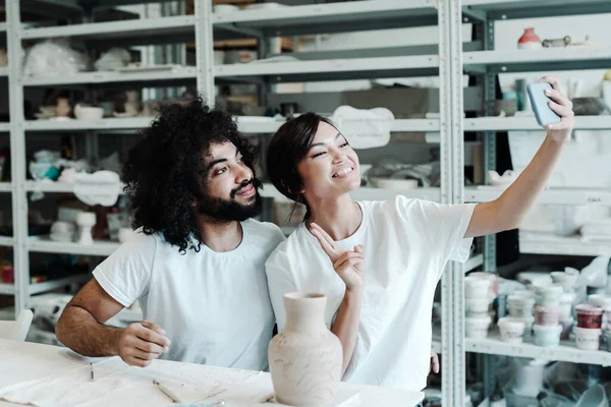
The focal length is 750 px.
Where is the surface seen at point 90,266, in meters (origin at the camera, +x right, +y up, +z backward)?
(-1.17, -0.34, -4.11)

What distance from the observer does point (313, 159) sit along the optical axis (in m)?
1.94

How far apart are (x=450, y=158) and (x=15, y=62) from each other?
7.15ft

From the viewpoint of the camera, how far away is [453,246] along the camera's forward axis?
1912 millimetres

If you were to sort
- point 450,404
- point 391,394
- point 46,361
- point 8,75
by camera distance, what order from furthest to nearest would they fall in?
point 8,75, point 450,404, point 46,361, point 391,394

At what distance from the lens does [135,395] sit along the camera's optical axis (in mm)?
1523

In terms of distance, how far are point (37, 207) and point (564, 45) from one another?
2.88m

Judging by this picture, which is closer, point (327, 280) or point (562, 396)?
point (327, 280)

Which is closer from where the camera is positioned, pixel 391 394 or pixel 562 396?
pixel 391 394

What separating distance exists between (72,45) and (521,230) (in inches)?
98.7

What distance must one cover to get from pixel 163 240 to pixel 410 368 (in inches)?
28.6

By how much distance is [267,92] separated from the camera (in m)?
3.74

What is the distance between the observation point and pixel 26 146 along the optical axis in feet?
13.7

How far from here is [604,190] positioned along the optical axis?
275 centimetres

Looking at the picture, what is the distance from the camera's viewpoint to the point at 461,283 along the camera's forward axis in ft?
9.30

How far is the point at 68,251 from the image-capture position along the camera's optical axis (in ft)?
11.9

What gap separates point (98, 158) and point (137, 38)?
26.8 inches

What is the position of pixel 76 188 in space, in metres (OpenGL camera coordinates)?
(-1.07, 0.07, -3.54)

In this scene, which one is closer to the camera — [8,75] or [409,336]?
[409,336]

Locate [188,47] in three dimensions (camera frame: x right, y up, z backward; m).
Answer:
(-0.75, 1.01, -4.86)

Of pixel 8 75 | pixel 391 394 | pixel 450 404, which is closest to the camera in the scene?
pixel 391 394

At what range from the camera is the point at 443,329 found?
286 centimetres

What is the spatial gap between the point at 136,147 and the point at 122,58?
157 centimetres
